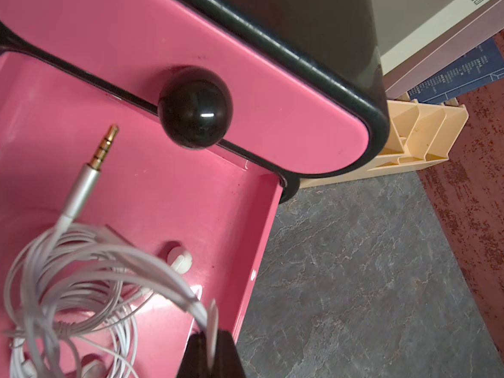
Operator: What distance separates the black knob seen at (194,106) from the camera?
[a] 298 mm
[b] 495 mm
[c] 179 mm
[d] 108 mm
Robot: [d]
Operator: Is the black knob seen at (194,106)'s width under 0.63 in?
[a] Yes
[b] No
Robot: [b]
